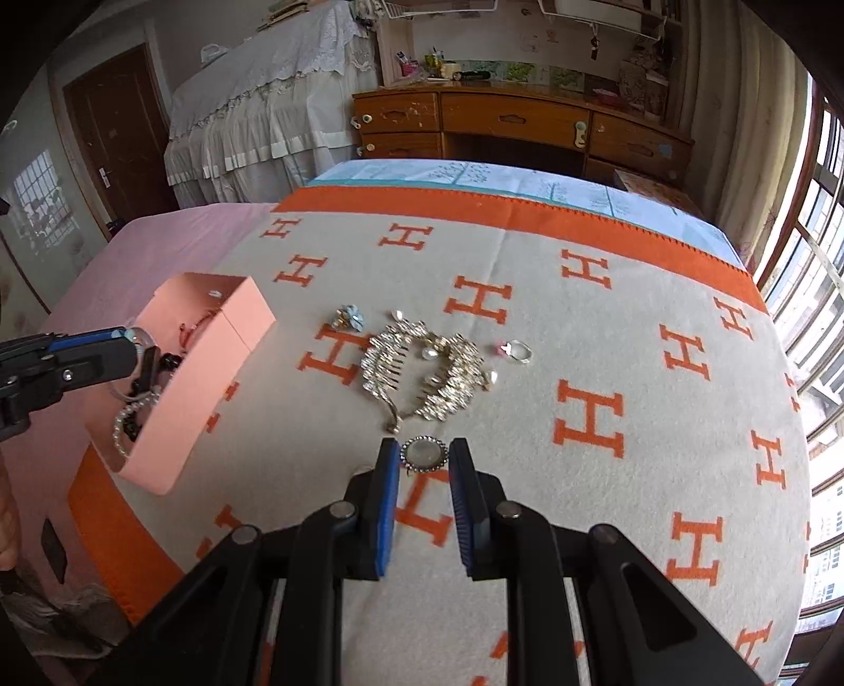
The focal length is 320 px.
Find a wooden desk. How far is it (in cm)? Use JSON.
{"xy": [517, 127], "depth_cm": 78.7}
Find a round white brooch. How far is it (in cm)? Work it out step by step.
Position in the image: (423, 454)
Endpoints: (424, 435), (424, 473)
Size in pixels = 473 - 435 = 38 px
Physical size ≈ 1.4 cm
Distance from the camera = focal length * physical size / size in pixels = 320 * 1.4 / 38 = 11.8 cm
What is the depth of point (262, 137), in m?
1.017
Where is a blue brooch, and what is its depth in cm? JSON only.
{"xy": [348, 318], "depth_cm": 22.5}
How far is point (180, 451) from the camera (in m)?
0.172
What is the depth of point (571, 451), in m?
0.162
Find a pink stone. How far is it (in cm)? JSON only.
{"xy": [515, 351], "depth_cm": 20.6}
